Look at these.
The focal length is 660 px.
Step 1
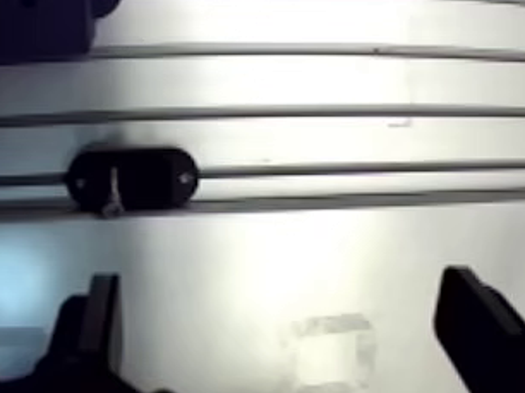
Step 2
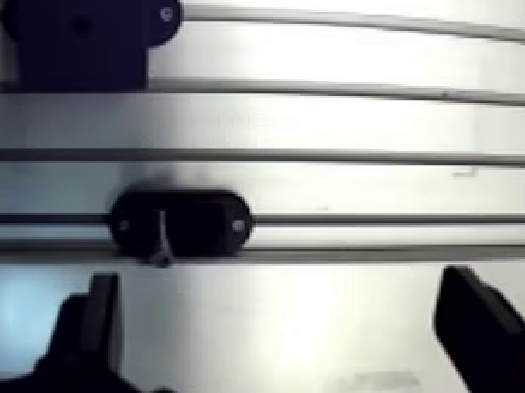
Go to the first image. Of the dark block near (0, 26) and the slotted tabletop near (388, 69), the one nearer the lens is the dark block.
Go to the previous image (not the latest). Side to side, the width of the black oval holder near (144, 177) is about 5 centimetres.
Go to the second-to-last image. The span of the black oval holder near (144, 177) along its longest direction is 11 centimetres.
